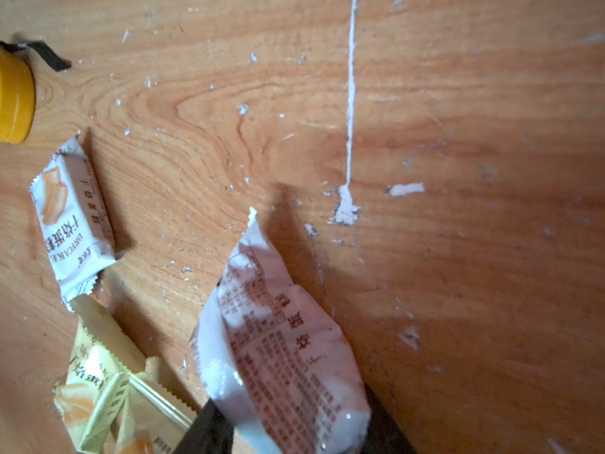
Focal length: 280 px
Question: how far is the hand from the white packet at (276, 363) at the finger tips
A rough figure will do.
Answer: 3 cm

